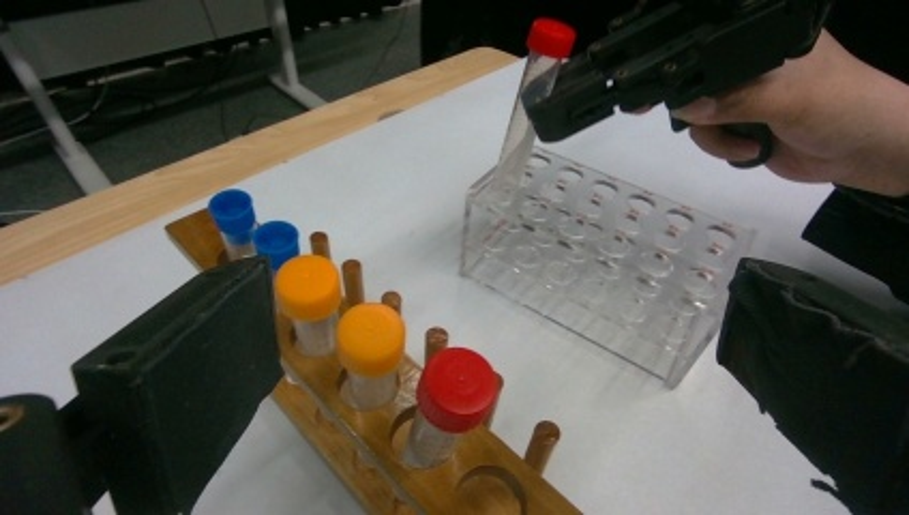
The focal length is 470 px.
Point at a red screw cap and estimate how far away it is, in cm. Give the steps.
Location: (459, 380)
Opposite edges: (435, 426), (478, 354)
Apparent span = sqrt((478 - 435)**2 + (426 - 354)**2) = 84 px
Real span ~ 2.2 cm
Depth = focal length * real span / apparent span = 470 * 2.2 / 84 = 12.3 cm
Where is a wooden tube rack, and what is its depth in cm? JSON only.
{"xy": [483, 481], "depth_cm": 15.2}
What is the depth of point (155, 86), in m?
1.787
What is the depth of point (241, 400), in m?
0.075
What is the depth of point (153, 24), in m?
1.405
